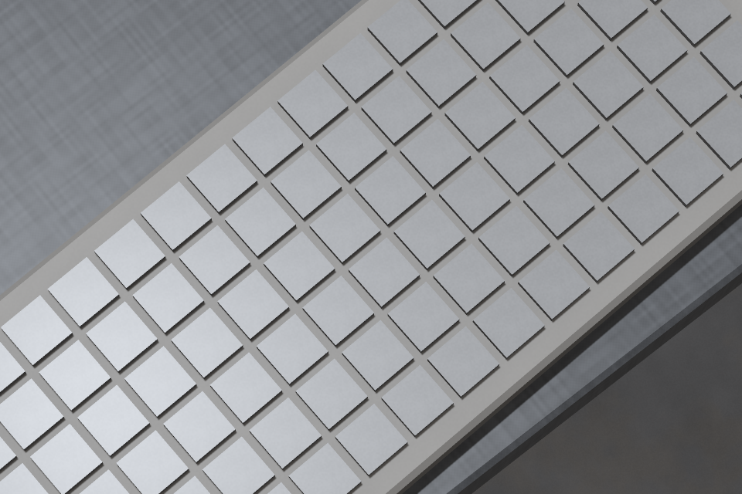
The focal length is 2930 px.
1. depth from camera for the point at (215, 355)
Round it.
92 cm
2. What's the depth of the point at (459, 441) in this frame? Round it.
92 cm
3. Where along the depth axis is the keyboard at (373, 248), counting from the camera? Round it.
93 cm
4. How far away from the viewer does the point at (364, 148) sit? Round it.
93 cm
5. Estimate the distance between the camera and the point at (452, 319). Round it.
92 cm
